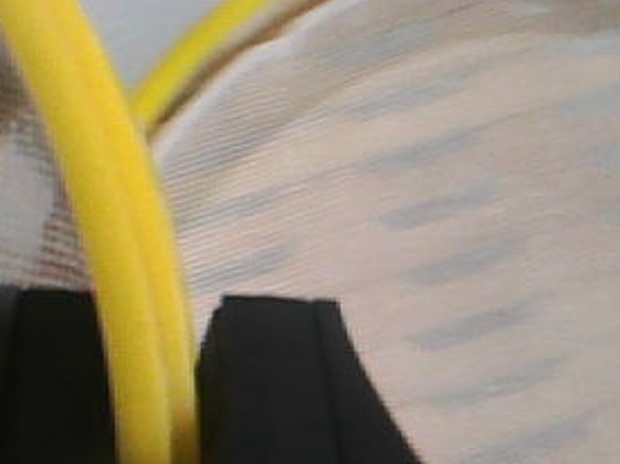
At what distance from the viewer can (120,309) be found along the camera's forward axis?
9.8 centimetres

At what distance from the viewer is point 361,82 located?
25.2 cm

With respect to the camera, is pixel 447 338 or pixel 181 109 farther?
pixel 447 338

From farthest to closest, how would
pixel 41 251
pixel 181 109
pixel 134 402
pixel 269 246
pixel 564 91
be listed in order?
pixel 564 91 > pixel 269 246 > pixel 181 109 > pixel 41 251 > pixel 134 402

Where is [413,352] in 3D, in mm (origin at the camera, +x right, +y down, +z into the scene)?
(22, 26, 248)

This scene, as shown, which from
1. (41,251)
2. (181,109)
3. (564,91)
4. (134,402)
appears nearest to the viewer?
(134,402)

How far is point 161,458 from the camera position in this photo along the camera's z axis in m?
0.097

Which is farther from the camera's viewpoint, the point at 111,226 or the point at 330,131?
the point at 330,131

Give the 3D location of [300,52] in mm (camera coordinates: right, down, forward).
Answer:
(-2, -39, 242)

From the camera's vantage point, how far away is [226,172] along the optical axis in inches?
9.53

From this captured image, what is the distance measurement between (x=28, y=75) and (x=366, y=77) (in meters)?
0.159

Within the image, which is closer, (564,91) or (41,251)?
(41,251)

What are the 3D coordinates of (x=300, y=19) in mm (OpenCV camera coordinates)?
(-2, -46, 237)

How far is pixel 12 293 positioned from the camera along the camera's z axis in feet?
0.359

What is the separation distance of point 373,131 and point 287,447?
16.6 cm

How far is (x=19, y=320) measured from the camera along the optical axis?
105mm

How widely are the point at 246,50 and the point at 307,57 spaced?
0.056 ft

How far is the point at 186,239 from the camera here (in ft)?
0.787

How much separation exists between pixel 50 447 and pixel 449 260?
0.172 meters

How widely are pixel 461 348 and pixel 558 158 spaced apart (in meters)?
0.050

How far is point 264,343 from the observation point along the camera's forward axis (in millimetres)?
106

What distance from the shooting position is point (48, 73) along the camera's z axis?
98 mm
